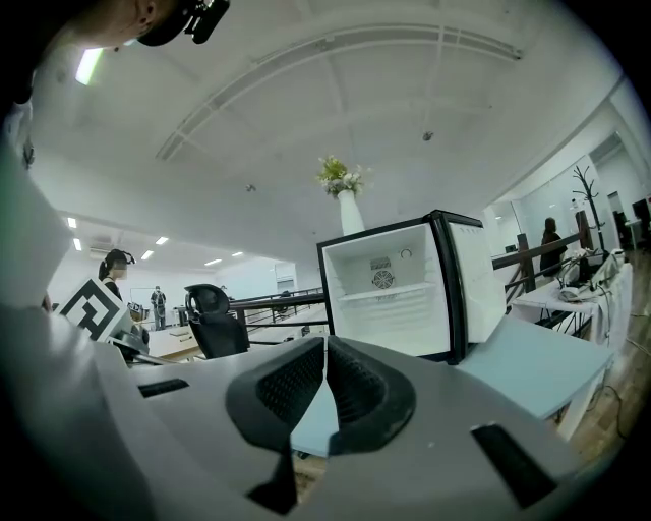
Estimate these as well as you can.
**closest to cam between the spot at (433,168) and the office chair near (216,315)?**
The office chair near (216,315)

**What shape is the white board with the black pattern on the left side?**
Square

**From where the camera sits, does the vase near (350,214) lie nearer than the spot at (406,134)?**
Yes

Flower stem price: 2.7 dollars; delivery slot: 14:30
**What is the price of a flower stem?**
A flower stem costs 2.7 dollars.

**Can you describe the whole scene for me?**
This is a wide fisheye view of a bright, white-walled indoor space, with a gripper's dark fingers in the foreground. An open, empty mini fridge sits on a light blue surface with a vase of flowers above it. Several people, a black office chair, railings and a cluttered table can be seen around the room.

**delta depth the spot at (396,134) vs the spot at (400,261) (cm)?**
Roughly 129.9 cm

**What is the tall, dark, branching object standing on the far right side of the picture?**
A coat rack

